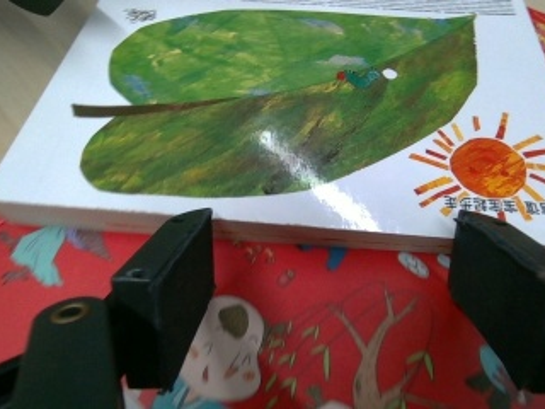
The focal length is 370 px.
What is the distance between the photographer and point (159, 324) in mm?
64

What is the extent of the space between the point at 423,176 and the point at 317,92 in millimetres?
40

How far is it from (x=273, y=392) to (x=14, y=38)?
0.213 metres

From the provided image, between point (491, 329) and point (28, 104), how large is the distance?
0.638ft

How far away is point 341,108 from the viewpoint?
0.104m

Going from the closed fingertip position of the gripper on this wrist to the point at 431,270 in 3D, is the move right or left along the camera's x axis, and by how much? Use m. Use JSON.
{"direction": "right", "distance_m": 0.031}

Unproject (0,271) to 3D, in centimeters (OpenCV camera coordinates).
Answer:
(-8.2, 2.1, 11.8)

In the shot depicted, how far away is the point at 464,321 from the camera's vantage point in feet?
0.321

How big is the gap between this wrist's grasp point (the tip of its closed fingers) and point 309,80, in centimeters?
4.5

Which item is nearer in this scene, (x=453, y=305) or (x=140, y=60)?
(x=453, y=305)

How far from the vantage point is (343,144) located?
0.098 meters

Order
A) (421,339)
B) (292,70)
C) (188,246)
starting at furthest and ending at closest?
(292,70) > (421,339) > (188,246)

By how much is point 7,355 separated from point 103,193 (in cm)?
5.4

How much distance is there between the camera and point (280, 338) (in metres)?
0.100

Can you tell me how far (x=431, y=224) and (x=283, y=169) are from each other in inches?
1.52

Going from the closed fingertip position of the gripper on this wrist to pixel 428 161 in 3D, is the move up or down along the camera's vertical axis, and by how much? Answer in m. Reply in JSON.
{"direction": "up", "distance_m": 0.018}

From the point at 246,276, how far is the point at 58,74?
0.090m

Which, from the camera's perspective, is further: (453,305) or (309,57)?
(309,57)

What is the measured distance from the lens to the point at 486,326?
73 millimetres

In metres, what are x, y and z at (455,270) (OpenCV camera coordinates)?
(0.043, 0.015, 0.084)

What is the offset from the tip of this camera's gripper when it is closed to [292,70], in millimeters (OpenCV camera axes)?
(-10, -49, 6)

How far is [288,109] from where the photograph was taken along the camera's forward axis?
10.5cm

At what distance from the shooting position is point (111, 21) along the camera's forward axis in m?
0.145

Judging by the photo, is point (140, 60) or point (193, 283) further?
point (140, 60)

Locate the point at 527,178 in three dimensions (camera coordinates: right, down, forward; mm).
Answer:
(64, -7, 89)

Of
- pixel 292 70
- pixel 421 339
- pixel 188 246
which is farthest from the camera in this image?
pixel 292 70

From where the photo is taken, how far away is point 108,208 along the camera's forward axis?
3.66 inches
